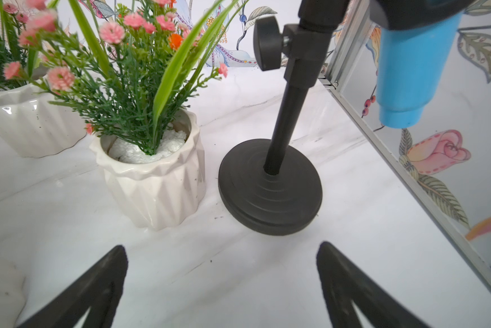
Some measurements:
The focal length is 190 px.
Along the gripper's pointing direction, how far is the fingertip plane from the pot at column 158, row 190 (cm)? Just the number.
5.5

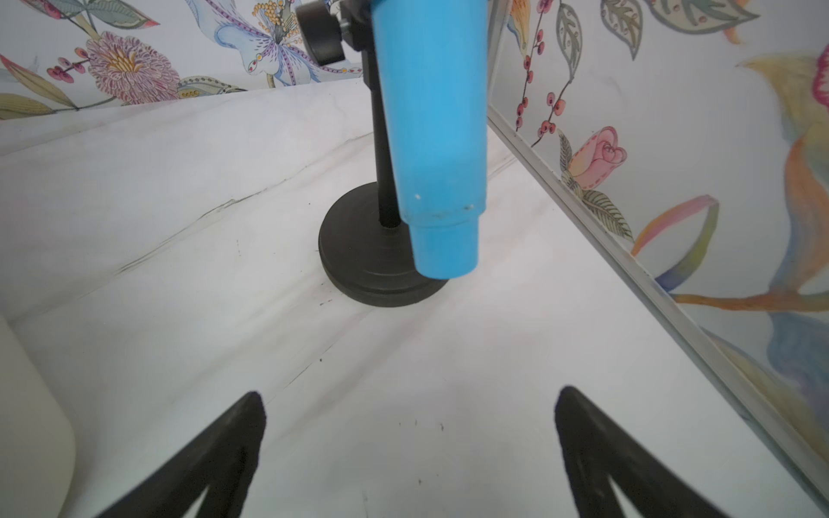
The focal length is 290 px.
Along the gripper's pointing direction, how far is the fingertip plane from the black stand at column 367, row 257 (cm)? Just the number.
11.7

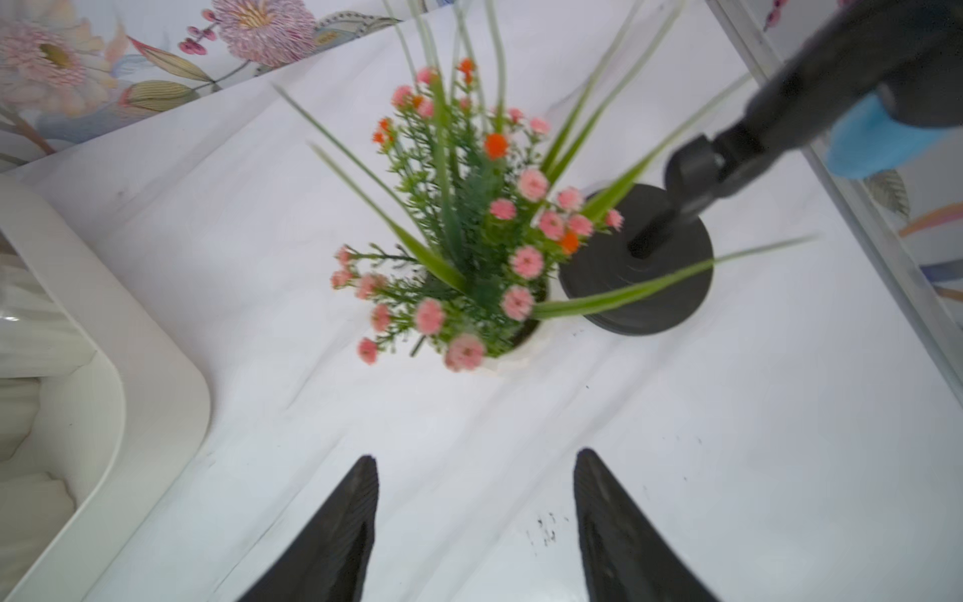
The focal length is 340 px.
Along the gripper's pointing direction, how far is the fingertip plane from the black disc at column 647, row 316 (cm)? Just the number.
14.5

